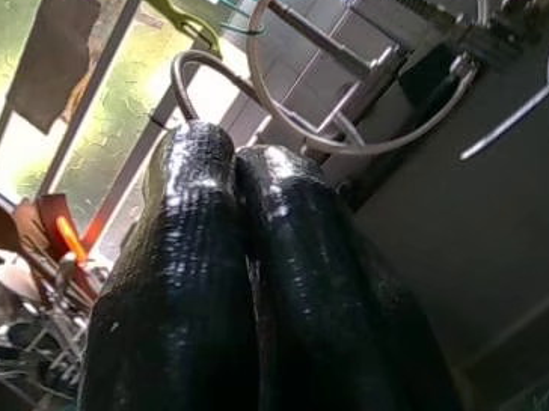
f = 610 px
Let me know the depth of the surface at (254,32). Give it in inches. 26 in.
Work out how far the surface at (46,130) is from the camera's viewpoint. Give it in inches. 34 in.
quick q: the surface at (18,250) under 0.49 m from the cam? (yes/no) No.
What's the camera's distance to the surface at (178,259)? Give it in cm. 6 cm.
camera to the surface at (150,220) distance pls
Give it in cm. 7 cm.
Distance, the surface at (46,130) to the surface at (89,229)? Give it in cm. 16 cm.
